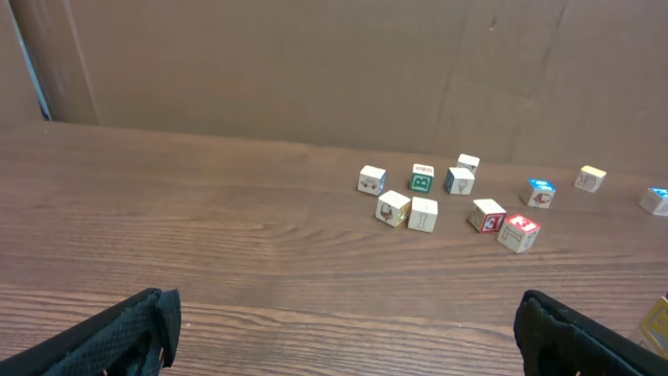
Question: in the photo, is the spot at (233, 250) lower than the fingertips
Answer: No.

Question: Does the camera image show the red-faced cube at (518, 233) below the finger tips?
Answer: No.

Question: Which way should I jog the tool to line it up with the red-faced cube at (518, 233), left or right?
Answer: Right, judging by the image.

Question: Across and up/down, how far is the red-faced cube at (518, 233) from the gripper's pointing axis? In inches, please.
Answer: It's 8.3 inches right and 5.7 inches down in the gripper's frame.

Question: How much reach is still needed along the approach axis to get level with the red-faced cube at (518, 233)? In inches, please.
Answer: Looks like 10.1 inches.

